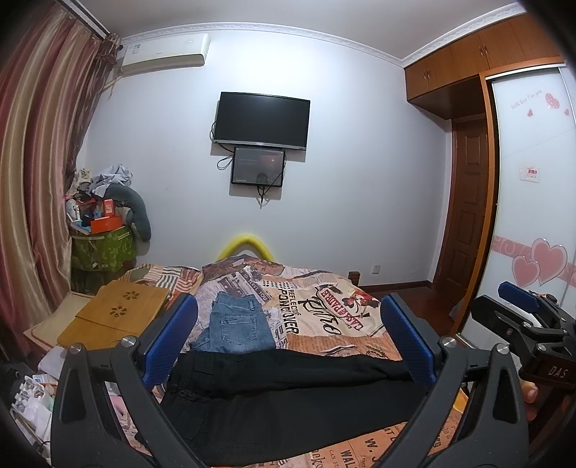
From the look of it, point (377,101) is 1.8 meters from the camera.
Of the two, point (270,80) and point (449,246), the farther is point (449,246).
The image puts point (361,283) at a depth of 2.2 meters.
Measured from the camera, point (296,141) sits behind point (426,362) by 1.6 meters.
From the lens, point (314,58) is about 1.6 meters away.
